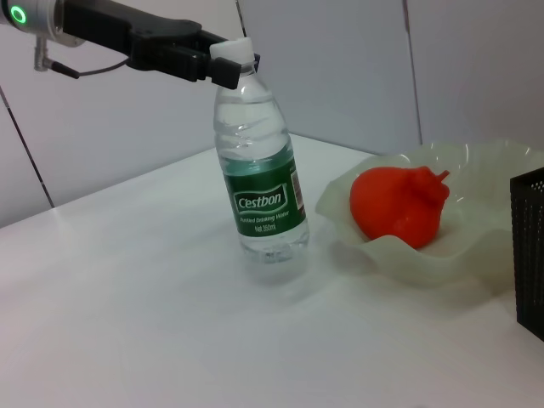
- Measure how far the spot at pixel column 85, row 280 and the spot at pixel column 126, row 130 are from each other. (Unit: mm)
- Looks like 361 mm.
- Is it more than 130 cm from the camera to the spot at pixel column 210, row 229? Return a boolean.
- False
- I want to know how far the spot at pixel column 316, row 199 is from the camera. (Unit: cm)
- I'd estimate 62.9 cm.
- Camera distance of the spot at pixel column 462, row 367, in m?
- Its depth is about 0.337 m.
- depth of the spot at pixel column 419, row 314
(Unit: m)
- Somewhere near 0.395 m.
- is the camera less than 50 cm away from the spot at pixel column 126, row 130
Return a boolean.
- False
